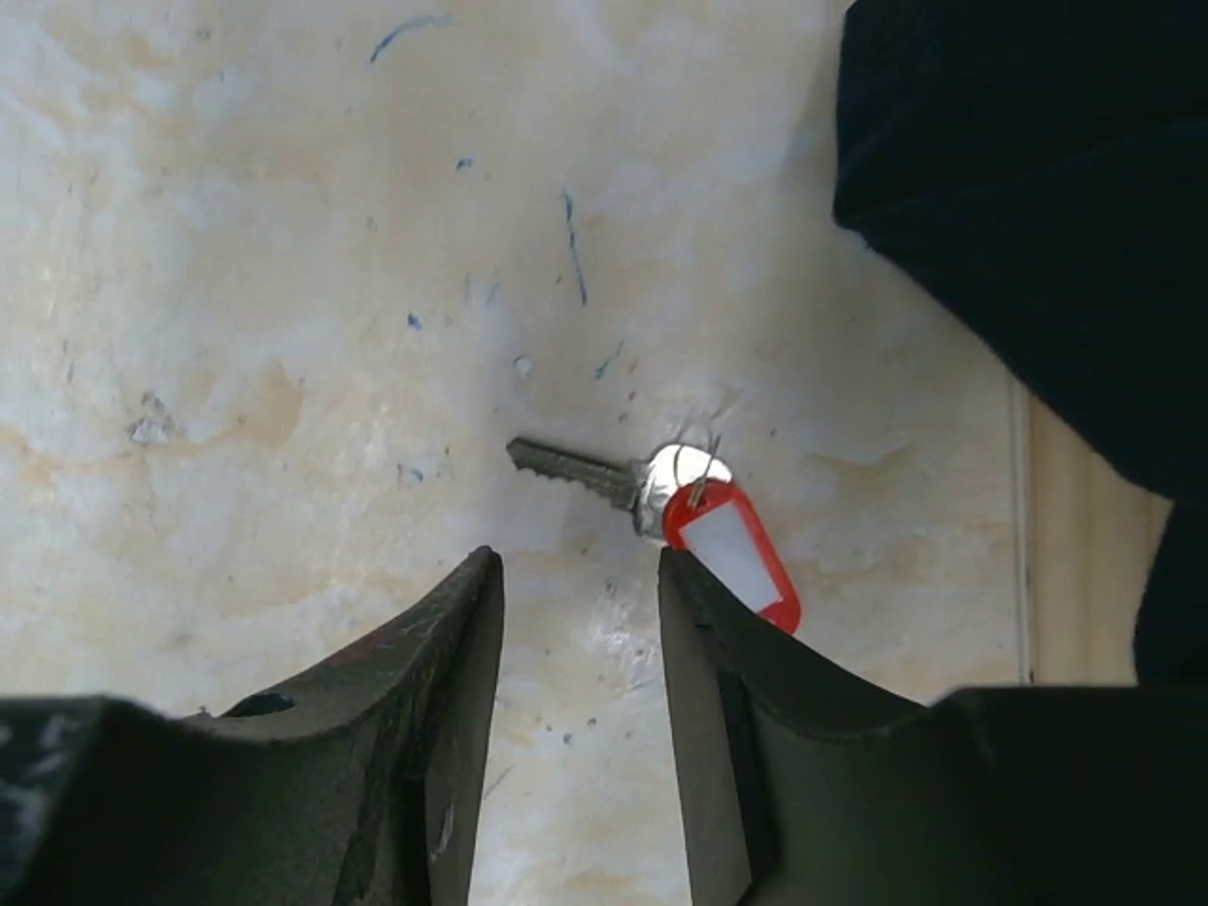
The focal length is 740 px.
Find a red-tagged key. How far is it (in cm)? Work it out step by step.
Pixel: (720, 529)
Edge pixels: (676, 494), (792, 585)
Size in pixels = sqrt((792 - 676)**2 + (585 - 494)**2) = 147 px
Real size ~ 3.8 cm
Distance = focal length * real size / size in pixels = 740 * 3.8 / 147 = 19.1 cm
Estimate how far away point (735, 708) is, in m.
0.07
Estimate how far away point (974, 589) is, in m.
0.19
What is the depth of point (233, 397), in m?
0.16
